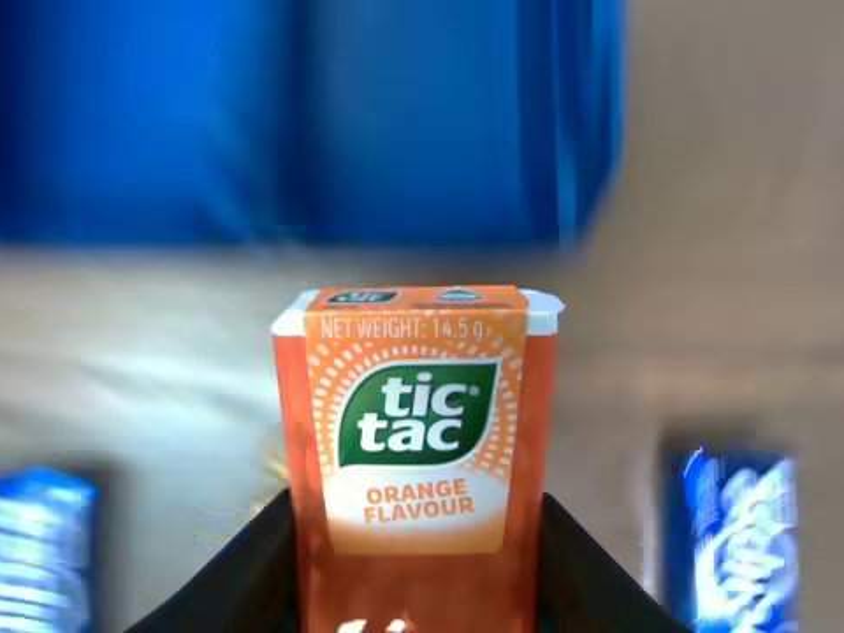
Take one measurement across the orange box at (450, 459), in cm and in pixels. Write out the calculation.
Physical span ~ 3.5 cm
Opposite edges: (289, 459), (544, 459)
Span in pixels = 544 - 289 = 255 px
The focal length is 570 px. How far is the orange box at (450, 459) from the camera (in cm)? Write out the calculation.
Depth = focal length * physical span / span in pixels = 570 * 3.5 / 255 = 7.8 cm
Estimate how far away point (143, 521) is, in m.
0.205
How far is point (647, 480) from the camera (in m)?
0.218
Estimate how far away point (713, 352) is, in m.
0.223
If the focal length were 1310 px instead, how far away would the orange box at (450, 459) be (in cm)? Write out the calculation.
Depth = focal length * physical span / span in pixels = 1310 * 3.5 / 255 = 18.0 cm
